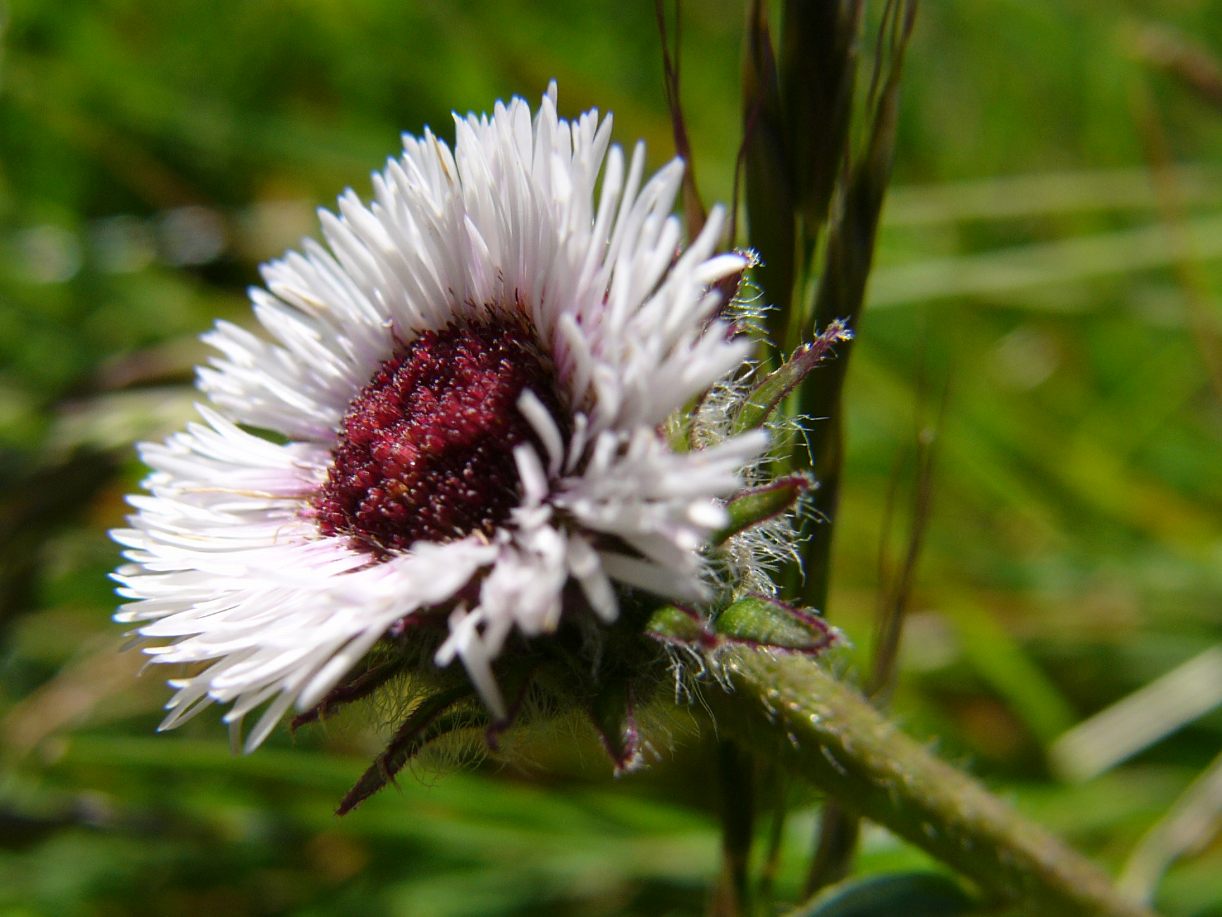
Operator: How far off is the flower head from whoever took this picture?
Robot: 5.3 cm
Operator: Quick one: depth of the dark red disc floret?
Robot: 5.2 cm
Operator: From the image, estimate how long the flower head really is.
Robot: 2.4 cm
